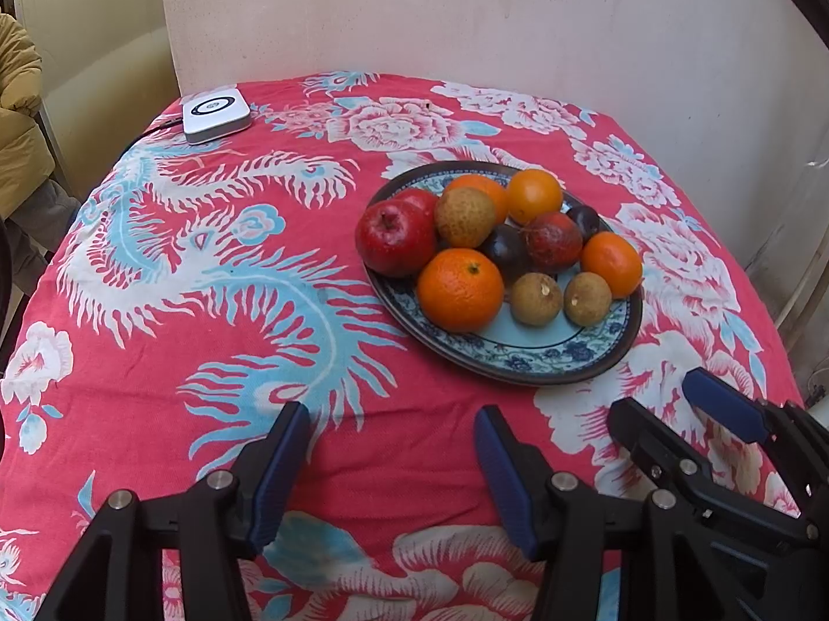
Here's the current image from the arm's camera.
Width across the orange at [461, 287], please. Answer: 3.3 centimeters.
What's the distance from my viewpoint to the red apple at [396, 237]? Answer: 12.8 centimeters.
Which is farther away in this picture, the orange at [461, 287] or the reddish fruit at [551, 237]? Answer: The reddish fruit.
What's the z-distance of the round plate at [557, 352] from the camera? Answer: 14.2 centimeters.
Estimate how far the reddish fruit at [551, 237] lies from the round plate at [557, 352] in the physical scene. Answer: 5.4 centimeters.
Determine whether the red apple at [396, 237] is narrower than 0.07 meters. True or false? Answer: True.
